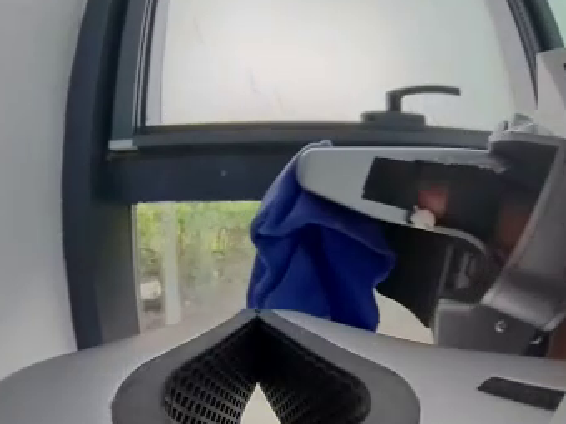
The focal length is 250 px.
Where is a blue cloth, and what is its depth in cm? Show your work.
Location: (323, 256)
Edge pixels: (251, 227), (392, 253)
Span in the image = sqrt((392 - 251)^2 + (253 - 227)^2) = 143 px
Actual span: about 8.4 cm
Distance from the camera = focal length * actual span / span in the image = 250 * 8.4 / 143 = 14.7 cm
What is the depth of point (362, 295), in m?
0.132
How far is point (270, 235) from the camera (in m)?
0.147
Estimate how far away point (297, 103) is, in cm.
45.0
